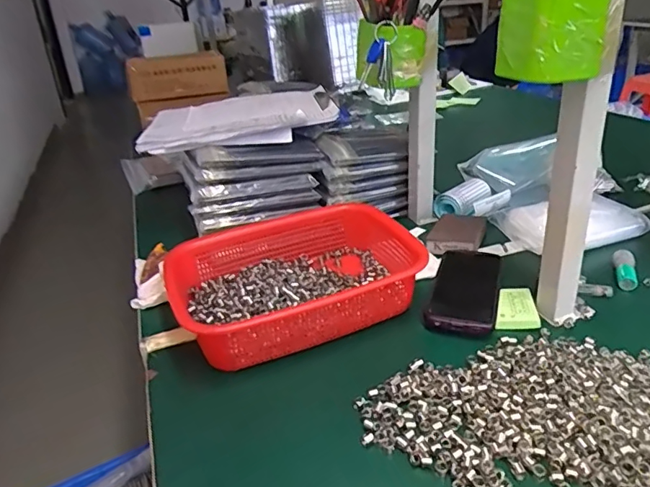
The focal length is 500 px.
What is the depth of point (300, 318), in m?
0.580
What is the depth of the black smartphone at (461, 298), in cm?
61.5
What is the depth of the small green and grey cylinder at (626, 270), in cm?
63.8
